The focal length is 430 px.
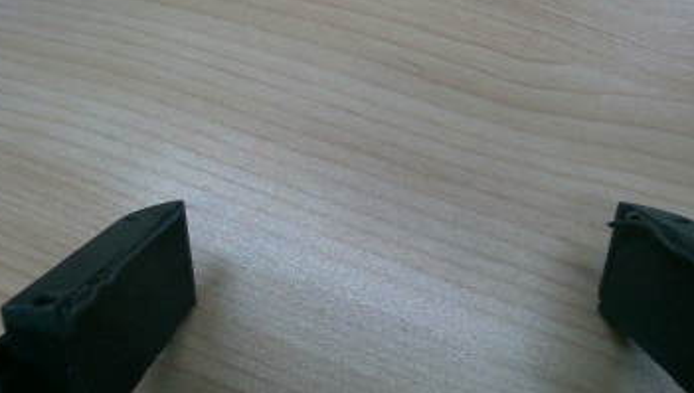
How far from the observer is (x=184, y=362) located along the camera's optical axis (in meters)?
0.09

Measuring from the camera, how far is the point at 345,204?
10.7cm

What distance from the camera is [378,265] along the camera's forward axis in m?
0.10

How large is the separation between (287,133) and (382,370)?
0.06 m

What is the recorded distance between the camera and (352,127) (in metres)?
0.12

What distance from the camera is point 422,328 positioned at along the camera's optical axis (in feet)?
0.30

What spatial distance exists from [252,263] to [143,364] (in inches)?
1.33

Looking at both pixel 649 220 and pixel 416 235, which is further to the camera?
pixel 416 235

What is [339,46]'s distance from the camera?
0.426 ft

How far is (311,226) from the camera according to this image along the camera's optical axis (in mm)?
104

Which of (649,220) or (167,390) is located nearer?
(649,220)

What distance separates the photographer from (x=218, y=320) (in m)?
0.10

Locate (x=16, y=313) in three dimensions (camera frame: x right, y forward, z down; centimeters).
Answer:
(-4.1, 5.4, 1.4)

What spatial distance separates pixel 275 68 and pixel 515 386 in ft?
0.34

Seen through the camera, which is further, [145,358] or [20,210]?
[20,210]

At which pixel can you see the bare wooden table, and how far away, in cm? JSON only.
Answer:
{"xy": [354, 79], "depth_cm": 12.4}

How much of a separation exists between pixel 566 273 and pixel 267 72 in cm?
9.6

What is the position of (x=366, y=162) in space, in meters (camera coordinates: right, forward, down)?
(0.005, 0.112, -0.009)
